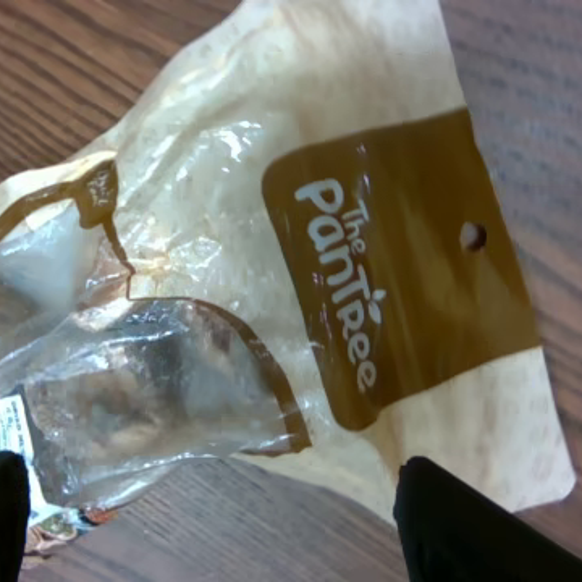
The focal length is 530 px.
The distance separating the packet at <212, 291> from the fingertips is 6.8 cm.
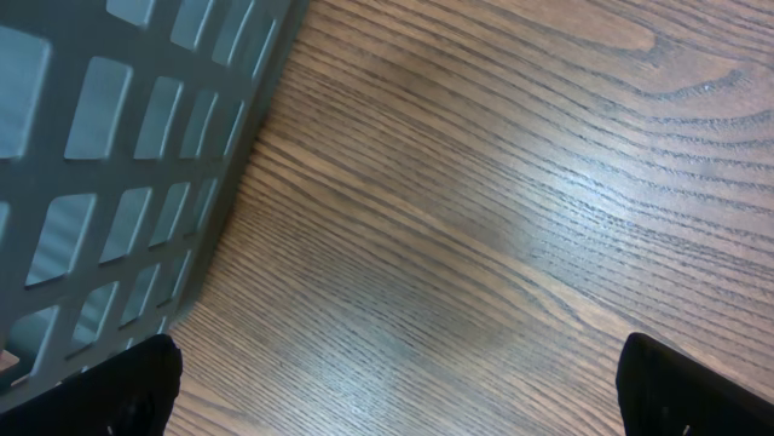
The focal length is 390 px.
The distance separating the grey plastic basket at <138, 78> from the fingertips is 10.1 cm.
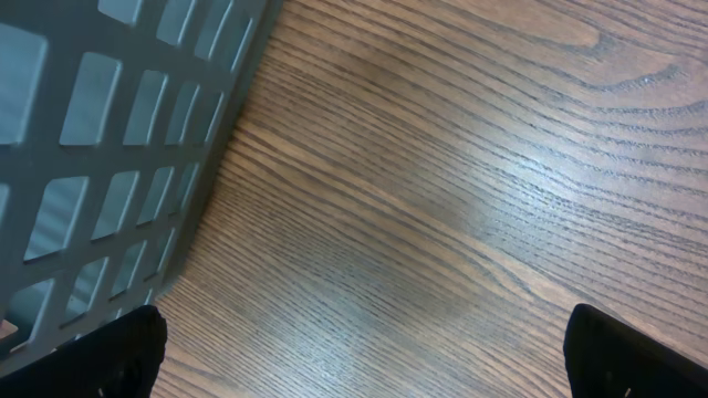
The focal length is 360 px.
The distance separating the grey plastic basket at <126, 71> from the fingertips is 10.1 cm.
